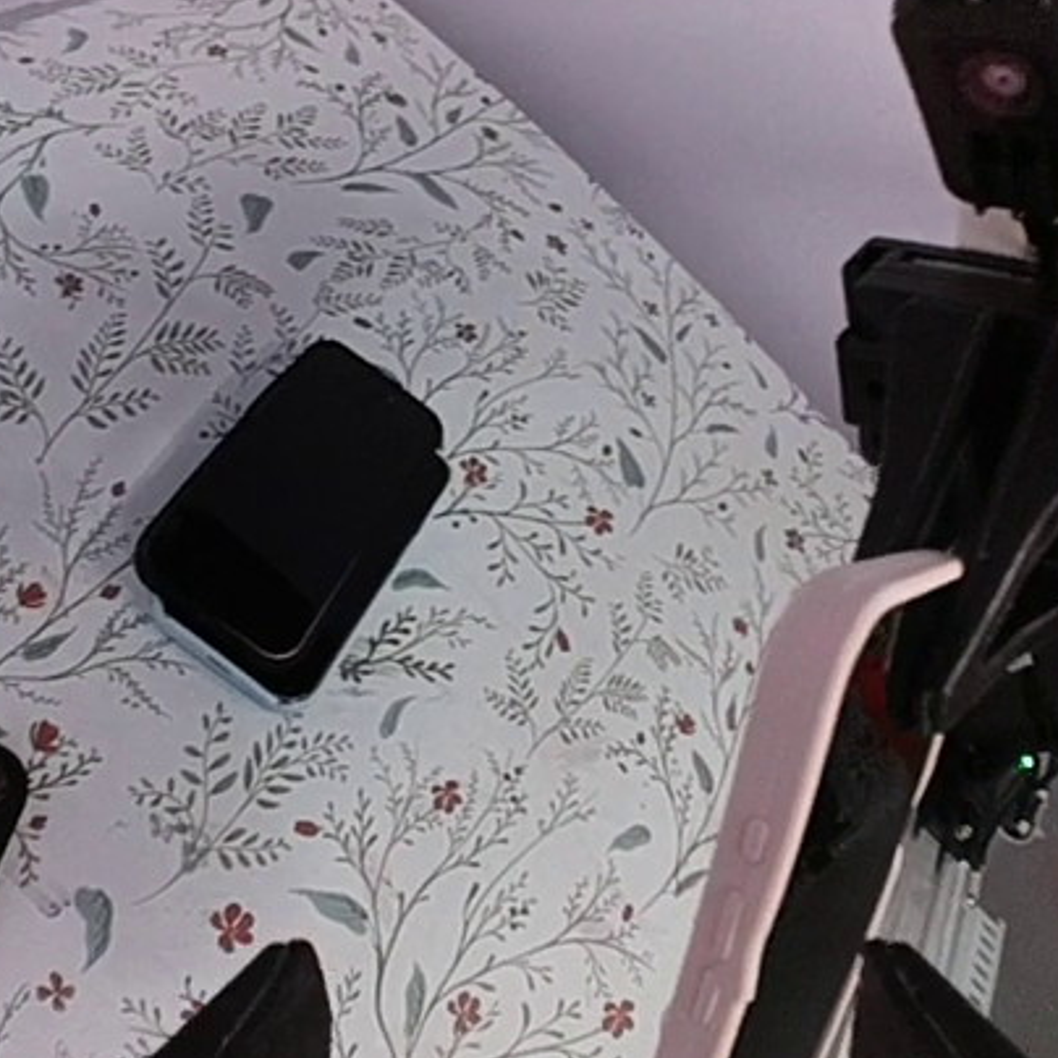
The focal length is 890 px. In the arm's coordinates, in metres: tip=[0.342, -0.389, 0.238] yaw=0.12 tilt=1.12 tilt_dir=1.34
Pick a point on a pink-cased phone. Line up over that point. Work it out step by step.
Pink-cased phone: pixel (815, 642)
Where the gripper would land: (194, 998)
Offset right in the image ≈ 0.021 m
Offset up in the image ≈ 0.042 m
Image right, in the arm's axes = (cos(yaw), sin(yaw)) = (cos(0.12), sin(0.12)) = (0.993, 0.120)
Image up, in the arm's axes = (-sin(yaw), cos(yaw)) = (-0.120, 0.993)
Move = offset right × image right + offset up × image up = 0.021 × (0.993, 0.120) + 0.042 × (-0.120, 0.993) = (0.016, 0.044) m
New position = tip + move = (0.342, -0.389) + (0.016, 0.044) = (0.358, -0.345) m
Length of the move = √(0.016² + 0.044²) = 0.047 m
Lined up to begin with (within 0.02 m)? 0.047 ≥ 0.02, so no
